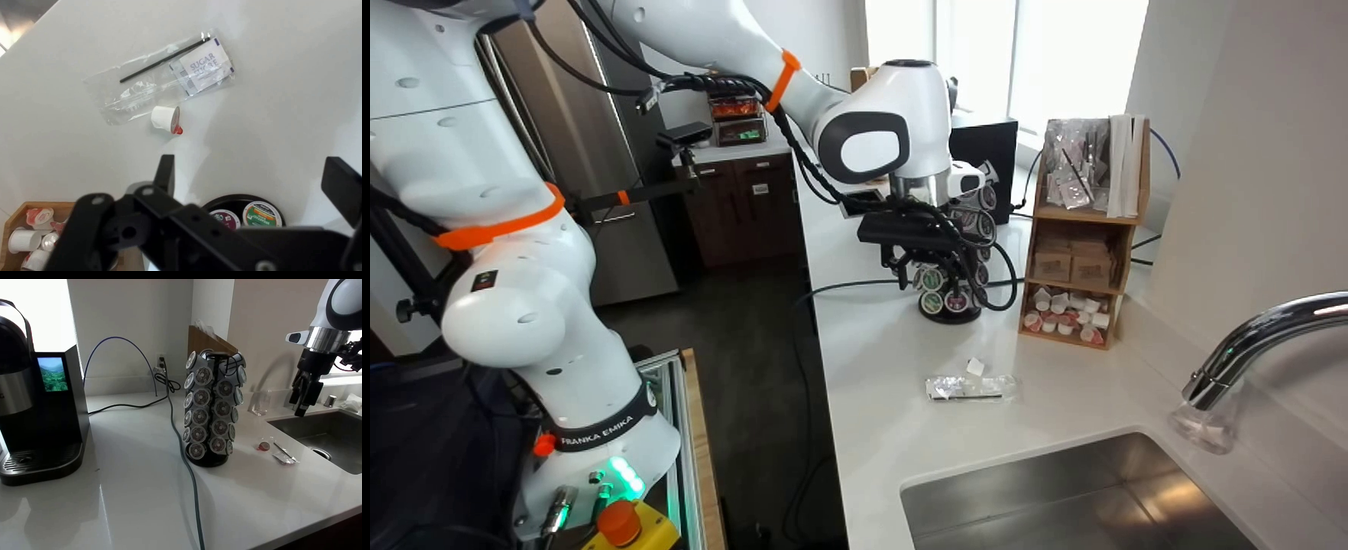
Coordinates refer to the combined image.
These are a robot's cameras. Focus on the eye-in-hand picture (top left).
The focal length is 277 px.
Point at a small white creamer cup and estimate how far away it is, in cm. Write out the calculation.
Pixel: (162, 118)
Endpoints: (150, 119), (179, 120)
Apparent size = sqrt((179 - 150)^2 + (120 - 119)^2) = 29 px
Physical size ≈ 3.5 cm
Depth = focal length * physical size / apparent size = 277 * 3.5 / 29 = 33.4 cm
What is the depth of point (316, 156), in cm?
37.1
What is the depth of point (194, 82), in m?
0.33
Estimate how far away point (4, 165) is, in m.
0.40
